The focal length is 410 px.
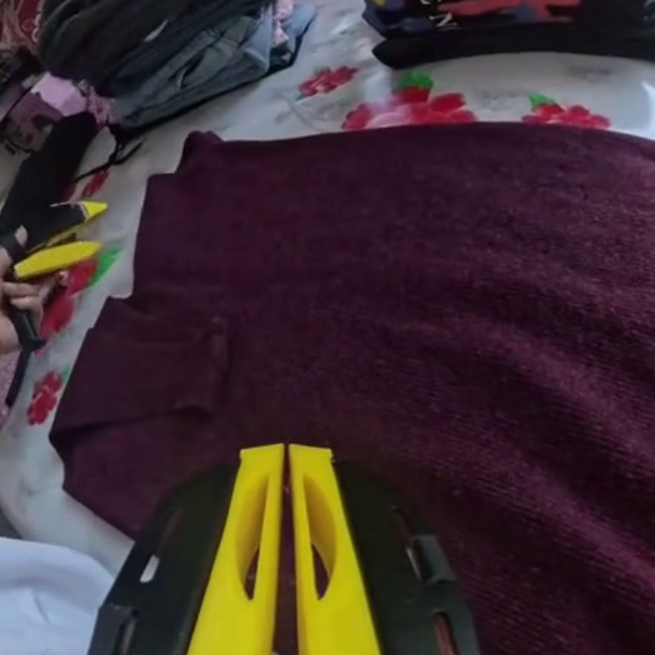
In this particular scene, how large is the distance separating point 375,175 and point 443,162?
0.063 metres

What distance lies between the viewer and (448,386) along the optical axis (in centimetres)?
26.2

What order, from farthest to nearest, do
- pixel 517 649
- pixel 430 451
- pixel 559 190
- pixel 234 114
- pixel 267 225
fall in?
pixel 234 114, pixel 267 225, pixel 559 190, pixel 430 451, pixel 517 649

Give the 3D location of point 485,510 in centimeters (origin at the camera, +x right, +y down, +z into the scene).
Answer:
(9.1, 9.5, 21.0)

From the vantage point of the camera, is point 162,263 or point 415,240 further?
point 162,263

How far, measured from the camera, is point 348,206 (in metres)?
0.382

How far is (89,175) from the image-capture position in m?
0.805

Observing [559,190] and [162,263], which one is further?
[162,263]

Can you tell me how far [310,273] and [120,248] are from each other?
35.3cm

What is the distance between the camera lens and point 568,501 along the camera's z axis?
198mm

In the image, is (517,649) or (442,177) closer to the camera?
(517,649)

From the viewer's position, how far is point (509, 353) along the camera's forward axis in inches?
9.95

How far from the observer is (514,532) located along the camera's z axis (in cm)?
19.7

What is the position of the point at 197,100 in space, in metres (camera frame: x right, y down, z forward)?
(-0.205, -0.414, 0.687)

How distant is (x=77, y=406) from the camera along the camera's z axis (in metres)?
0.391

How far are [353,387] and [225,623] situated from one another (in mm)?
232

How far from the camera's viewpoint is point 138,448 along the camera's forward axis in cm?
34.0

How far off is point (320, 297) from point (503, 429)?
6.78 inches

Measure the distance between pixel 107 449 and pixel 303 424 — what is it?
0.697 feet

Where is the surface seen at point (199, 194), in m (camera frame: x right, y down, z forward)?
(-0.144, -0.163, 0.483)

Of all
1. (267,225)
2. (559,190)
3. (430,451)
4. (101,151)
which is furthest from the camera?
(101,151)

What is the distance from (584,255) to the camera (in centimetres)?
27.0

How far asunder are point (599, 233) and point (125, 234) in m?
0.573
